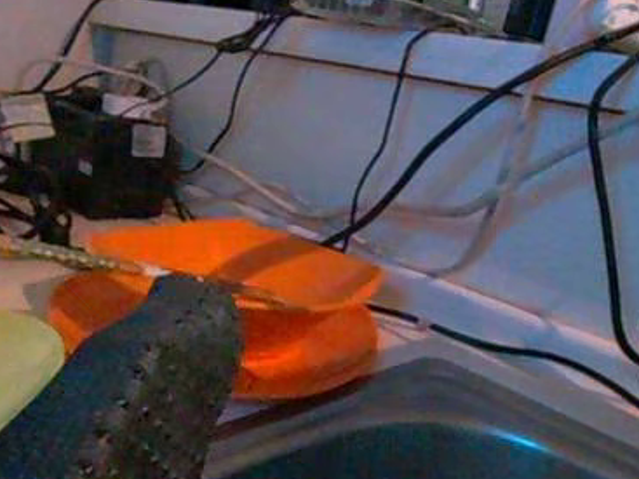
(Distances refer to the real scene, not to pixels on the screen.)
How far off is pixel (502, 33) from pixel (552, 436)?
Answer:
32.9 centimetres.
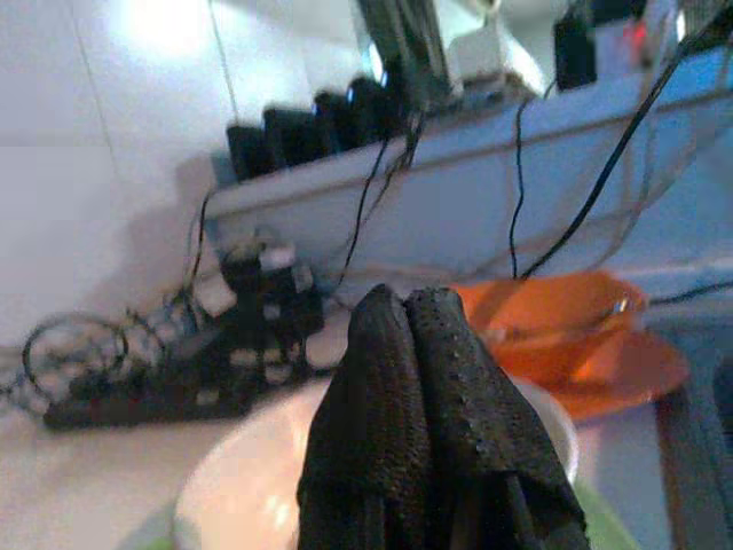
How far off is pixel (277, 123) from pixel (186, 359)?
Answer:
42.5 centimetres.
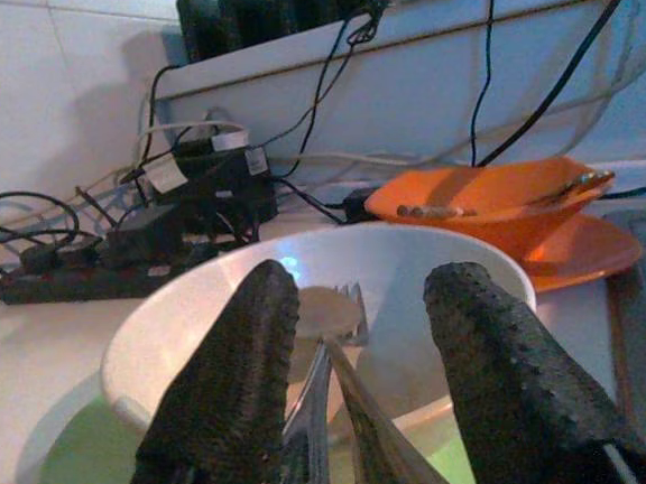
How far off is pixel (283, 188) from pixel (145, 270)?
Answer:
27.0 centimetres.
